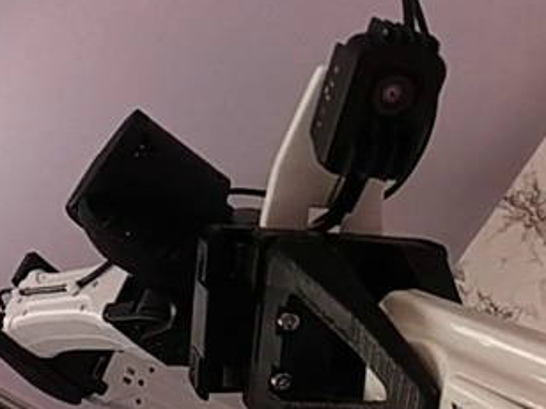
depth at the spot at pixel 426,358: 156 millimetres
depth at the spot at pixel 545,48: 798 millimetres
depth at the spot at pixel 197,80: 760 millimetres
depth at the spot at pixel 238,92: 770 millimetres
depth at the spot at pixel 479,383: 132 millimetres
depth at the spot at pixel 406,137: 210 millimetres
